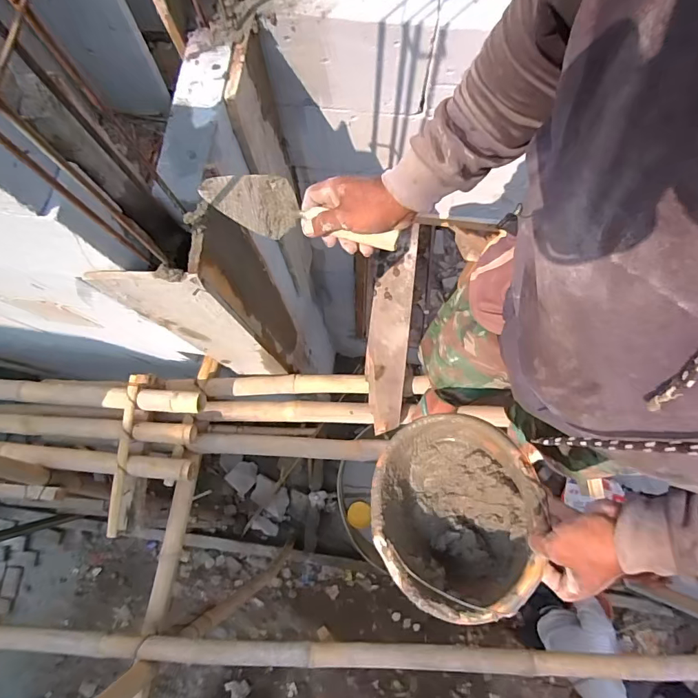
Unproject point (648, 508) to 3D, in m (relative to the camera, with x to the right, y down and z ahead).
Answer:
(0.293, 0.156, 0.422)

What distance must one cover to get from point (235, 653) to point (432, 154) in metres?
1.303

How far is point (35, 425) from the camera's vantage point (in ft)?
4.259

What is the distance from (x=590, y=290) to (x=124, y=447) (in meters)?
1.316

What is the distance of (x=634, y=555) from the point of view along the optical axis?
0.407 meters

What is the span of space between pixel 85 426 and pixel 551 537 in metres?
1.295

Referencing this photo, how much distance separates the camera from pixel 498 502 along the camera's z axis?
0.661 metres

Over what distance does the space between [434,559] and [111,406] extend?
3.409ft

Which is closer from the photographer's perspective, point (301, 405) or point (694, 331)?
point (694, 331)

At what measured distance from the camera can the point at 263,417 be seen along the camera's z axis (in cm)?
135.6

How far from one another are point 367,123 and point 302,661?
135.8cm

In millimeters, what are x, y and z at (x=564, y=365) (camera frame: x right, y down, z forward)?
(169, 13, 338)

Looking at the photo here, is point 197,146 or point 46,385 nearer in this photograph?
point 197,146

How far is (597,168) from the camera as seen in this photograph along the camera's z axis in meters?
0.227

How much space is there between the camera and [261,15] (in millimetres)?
715

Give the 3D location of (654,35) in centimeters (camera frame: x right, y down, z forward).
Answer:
(12.4, -12.7, 17.5)

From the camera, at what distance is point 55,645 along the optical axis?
1.228 meters

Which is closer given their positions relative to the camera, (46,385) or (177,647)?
(177,647)

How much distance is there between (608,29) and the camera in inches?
7.76

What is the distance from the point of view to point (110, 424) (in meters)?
1.281

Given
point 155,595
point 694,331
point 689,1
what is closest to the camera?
point 689,1

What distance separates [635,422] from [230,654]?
1.269 m

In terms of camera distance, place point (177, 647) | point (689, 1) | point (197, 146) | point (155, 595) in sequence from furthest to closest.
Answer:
1. point (155, 595)
2. point (177, 647)
3. point (197, 146)
4. point (689, 1)
